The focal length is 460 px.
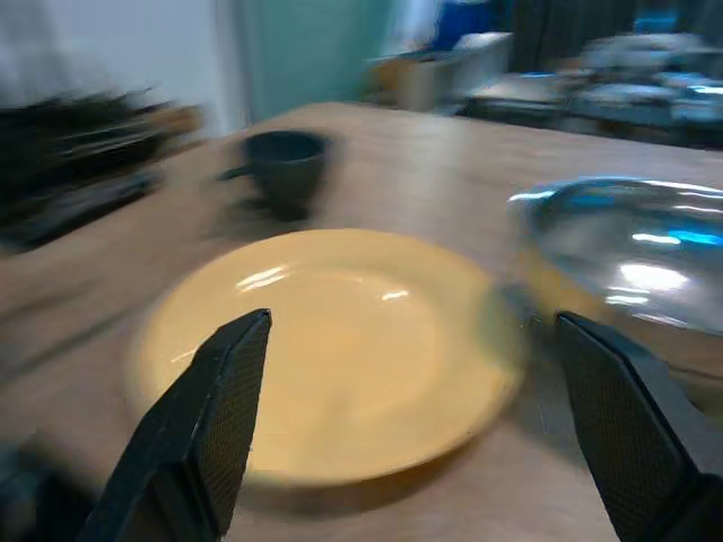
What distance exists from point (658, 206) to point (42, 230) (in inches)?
18.55

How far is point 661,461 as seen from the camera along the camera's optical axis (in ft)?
0.221

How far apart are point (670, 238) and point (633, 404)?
0.231 meters

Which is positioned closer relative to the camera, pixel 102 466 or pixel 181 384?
pixel 181 384

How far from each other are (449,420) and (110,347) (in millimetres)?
200

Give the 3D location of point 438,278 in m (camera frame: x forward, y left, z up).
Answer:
(0.300, -0.050, -0.009)

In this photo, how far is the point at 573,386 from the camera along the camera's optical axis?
0.100 metres

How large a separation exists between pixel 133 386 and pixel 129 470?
202mm

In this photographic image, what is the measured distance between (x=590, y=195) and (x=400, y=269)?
0.415 feet

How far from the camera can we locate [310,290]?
1.002 feet

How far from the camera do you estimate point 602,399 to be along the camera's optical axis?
0.086m

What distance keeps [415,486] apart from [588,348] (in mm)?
139

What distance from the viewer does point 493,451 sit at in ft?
0.707

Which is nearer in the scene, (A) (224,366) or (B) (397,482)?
(A) (224,366)

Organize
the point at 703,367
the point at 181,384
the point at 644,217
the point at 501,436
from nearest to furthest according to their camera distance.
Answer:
the point at 181,384, the point at 703,367, the point at 501,436, the point at 644,217

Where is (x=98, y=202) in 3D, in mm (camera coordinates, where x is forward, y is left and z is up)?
(434, 254, 59)

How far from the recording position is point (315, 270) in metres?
0.319

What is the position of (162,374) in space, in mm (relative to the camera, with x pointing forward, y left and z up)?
(230, 102, -56)

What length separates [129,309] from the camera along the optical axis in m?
0.299

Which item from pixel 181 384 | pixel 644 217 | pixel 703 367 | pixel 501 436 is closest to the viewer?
pixel 181 384

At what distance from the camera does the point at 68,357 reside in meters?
0.264

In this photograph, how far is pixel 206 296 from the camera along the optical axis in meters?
0.283

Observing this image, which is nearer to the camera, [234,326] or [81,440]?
[234,326]
